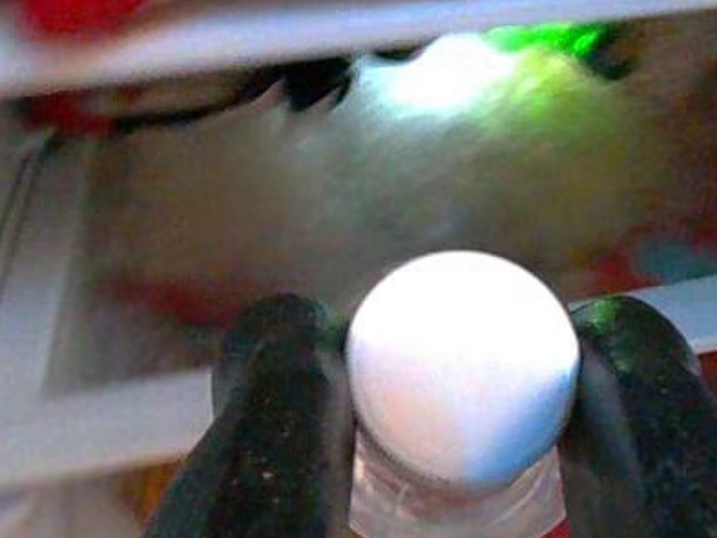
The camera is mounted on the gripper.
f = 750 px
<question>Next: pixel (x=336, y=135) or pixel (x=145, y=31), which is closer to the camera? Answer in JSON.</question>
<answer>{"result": "pixel (x=145, y=31)"}</answer>
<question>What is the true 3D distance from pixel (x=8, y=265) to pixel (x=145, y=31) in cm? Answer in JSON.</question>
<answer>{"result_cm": 23.0}</answer>
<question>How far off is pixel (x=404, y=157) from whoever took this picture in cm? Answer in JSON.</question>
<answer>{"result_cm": 46.5}</answer>
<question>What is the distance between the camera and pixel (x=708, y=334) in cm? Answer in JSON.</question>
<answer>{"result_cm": 29.7}</answer>
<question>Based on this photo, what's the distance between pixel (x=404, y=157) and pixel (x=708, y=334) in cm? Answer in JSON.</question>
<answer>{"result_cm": 22.6}</answer>
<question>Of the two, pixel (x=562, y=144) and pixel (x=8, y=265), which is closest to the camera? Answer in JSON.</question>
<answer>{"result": "pixel (x=8, y=265)"}</answer>
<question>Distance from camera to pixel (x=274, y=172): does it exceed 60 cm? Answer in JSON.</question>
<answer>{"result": false}</answer>
